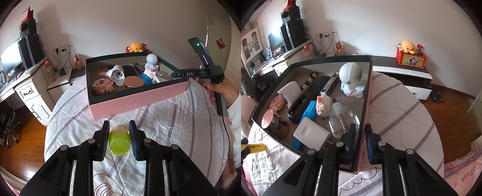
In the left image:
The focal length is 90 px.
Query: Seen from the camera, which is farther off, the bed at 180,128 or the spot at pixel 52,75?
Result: The spot at pixel 52,75
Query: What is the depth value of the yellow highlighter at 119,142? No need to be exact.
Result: Approximately 9 cm
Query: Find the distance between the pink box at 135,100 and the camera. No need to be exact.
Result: Approximately 19 cm
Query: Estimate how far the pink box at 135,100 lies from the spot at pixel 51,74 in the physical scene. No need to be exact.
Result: Approximately 106 cm
